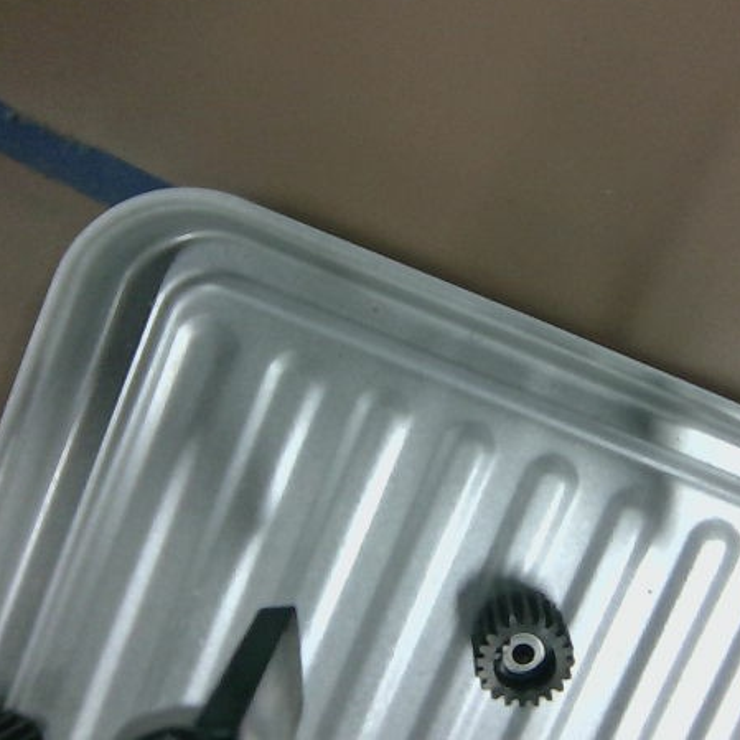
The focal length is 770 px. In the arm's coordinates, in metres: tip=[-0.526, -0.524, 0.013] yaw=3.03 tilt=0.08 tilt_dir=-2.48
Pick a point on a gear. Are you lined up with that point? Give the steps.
Gear: pixel (521, 640)
Where the gripper would land: (525, 613)
Gap right in the image ≈ -0.001 m
Gap up in the image ≈ -0.007 m
Image right, in the arm's axes = (cos(yaw), sin(yaw)) = (cos(3.03), sin(3.03)) = (-0.994, 0.111)
Image up, in the arm's axes = (-sin(yaw), cos(yaw)) = (-0.111, -0.994)
Move = gap right * image right + gap up * image up = -0.001 * (-0.994, 0.111) + (-0.007) * (-0.111, -0.994) = (0.002, 0.007) m
Goal = tip + move = (-0.526, -0.524) + (0.002, 0.007) = (-0.524, -0.517) m
Distance to move = sqrt(0.002^2 + 0.007^2) = 0.007 m
Lined up (within 0.02 m)? 0.007 < 0.02, so yes
